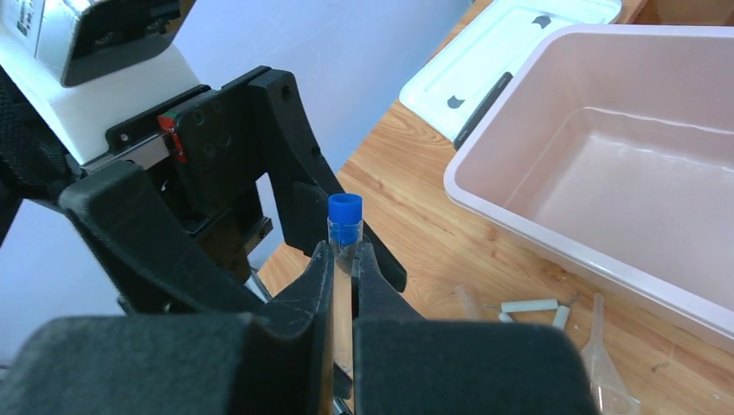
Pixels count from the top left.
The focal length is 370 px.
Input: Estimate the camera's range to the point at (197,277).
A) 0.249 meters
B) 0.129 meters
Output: B)
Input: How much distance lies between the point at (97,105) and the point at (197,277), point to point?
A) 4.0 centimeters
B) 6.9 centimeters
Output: B)
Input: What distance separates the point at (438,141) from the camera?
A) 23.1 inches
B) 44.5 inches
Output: A)
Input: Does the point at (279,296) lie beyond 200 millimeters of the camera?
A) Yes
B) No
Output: B)
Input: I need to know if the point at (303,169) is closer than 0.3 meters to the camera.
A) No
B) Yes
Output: B)
